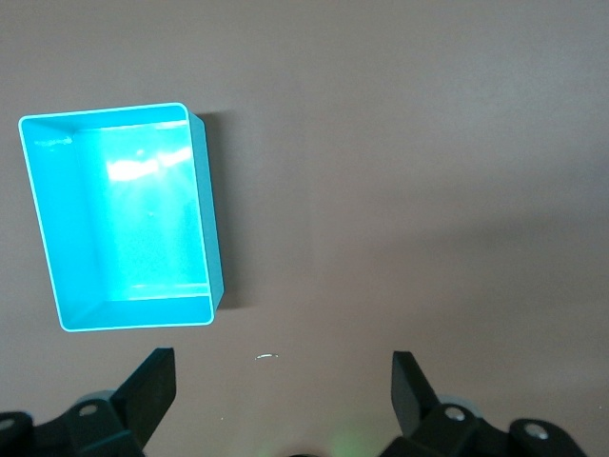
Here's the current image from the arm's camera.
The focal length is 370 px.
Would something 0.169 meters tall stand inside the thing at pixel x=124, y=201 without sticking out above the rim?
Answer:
No.
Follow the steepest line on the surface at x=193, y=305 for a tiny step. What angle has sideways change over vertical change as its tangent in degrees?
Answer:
3
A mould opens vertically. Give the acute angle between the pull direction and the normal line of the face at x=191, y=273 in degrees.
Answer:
0
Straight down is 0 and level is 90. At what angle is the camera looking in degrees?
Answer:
10
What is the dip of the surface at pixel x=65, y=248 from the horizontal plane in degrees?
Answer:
85
